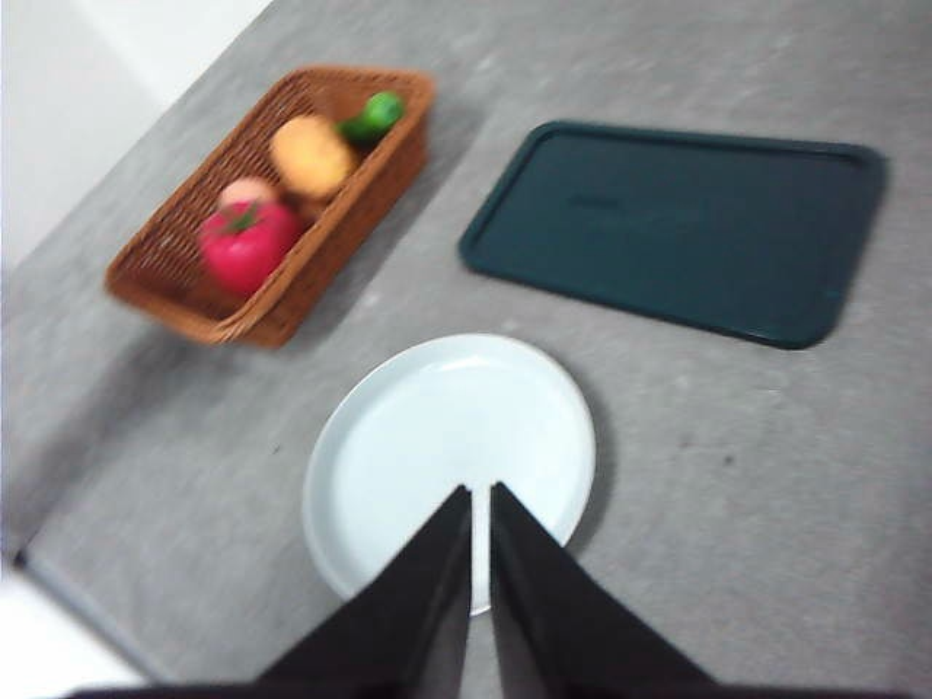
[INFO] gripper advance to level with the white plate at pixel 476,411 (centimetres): 27.9
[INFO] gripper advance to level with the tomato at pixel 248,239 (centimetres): 39.8
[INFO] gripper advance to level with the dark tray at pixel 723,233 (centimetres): 33.1
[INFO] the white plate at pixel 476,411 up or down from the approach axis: down
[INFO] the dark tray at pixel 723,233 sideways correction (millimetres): 163 to the right
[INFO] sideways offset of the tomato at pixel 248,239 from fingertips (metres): 0.176 to the left
